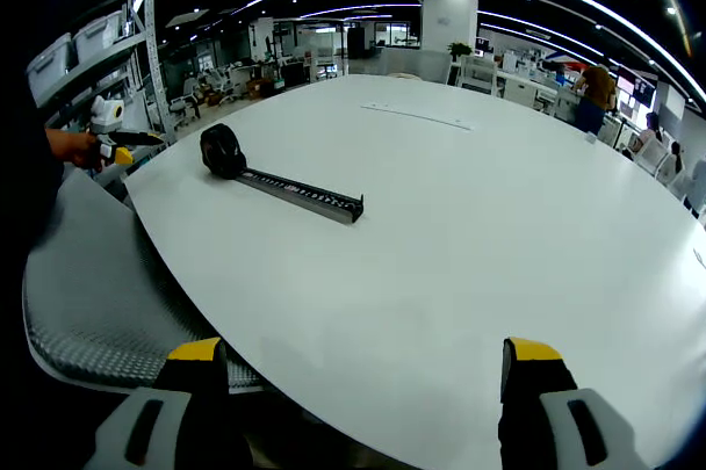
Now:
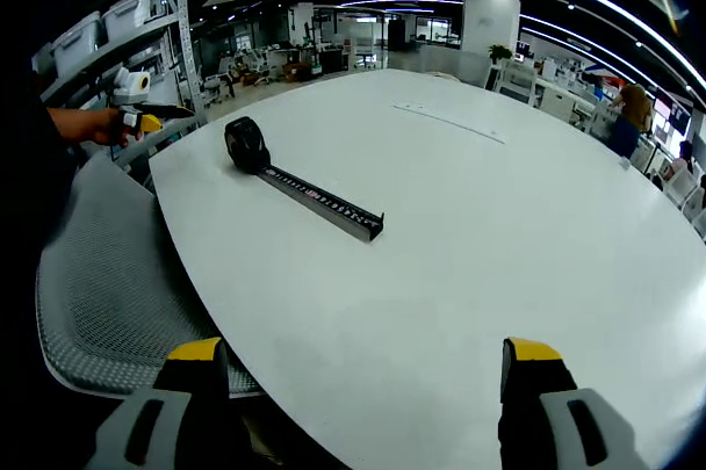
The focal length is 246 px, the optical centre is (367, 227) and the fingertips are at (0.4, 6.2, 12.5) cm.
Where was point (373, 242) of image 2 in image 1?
[356, 223]
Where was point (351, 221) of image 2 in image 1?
[332, 207]
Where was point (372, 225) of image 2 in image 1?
[353, 208]
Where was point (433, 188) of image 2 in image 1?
[407, 173]
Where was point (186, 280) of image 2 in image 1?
[175, 285]
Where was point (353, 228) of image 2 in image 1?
[334, 213]
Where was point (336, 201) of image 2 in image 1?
[315, 191]
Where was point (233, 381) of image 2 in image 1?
[233, 375]
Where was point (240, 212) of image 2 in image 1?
[222, 214]
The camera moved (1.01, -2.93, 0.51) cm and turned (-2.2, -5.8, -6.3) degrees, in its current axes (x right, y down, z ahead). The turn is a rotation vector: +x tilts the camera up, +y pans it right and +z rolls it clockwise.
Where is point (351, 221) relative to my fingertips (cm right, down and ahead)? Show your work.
Match in image 1: (332, 207)
Lens distortion: small
Corrected for the turn = (332, 207) rotated by (2.2, 5.8, 6.3) degrees = (360, 195)
Parallax in y = 195 - 221 = -26 px
Pixels from centre = 195 - 227 = -32 px
Depth = (focal length * move down - pixels from centre * move ahead) / parallax = (246 * (-2.93) - (-32) * 0.51) / (-26) = (-720.78 - (-16.32)) / (-26) = -704.46 / (-26) = 27.1 cm
Right of the camera = (x - centre x) * depth / focal length = (351 - 367) * 27.1 / 246 = -1.8 cm
Down from the camera = (y - centre y) * depth / focal length = (221 - 227) * 27.1 / 246 = -0.7 cm
From the fingertips = (right, down, depth) - fingertips = (-1.8, -0.7, 27.1) - (0.4, 6.2, 12.5) = (-2.2, -6.9, 14.6) cm
Between the fingers? no
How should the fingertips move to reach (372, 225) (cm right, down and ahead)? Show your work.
Match in image 1: (353, 208)
Lens distortion: small
Corrected for the turn = (353, 208) rotated by (2.2, 5.8, 6.3) degrees = (381, 198)
Parallax in y = 198 - 225 = -27 px
Pixels from centre = 198 - 227 = -29 px
Depth = (focal length * move down - pixels from centre * move ahead) / parallax = (246 * (-2.93) - (-29) * 0.51) / (-27) = (-720.78 - (-14.79)) / (-27) = -705.99 / (-27) = 26.1 cm
Right of the camera = (x - centre x) * depth / focal length = (372 - 367) * 26.1 / 246 = 0.5 cm
Down from the camera = (y - centre y) * depth / focal length = (225 - 227) * 26.1 / 246 = -0.2 cm
From the fingertips = (right, down, depth) - fingertips = (0.5, -0.2, 26.1) - (0.4, 6.2, 12.5) = (0.1, -6.4, 13.6) cm
Between the fingers? no
